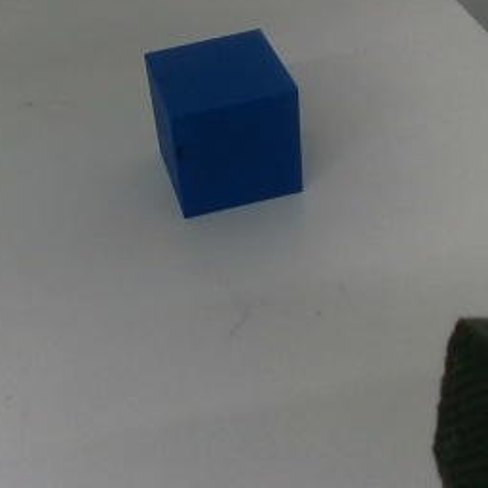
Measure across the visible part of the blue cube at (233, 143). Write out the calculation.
Real size ≈ 7.0 cm
Edge pixels: (211, 38), (247, 204)
Size in the image = √((247 - 211)² + (204 - 38)²) = 170 px
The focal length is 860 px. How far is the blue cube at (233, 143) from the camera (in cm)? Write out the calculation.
Distance from the camera = focal length · real size / size in the image = 860 · 7.0 / 170 = 35.4 cm
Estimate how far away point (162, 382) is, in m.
0.28
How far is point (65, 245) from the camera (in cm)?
34.7
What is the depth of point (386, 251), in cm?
31.6
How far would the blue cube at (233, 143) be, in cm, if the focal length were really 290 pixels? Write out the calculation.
Distance from the camera = focal length · real size / size in the image = 290 · 7.0 / 170 = 11.9 cm
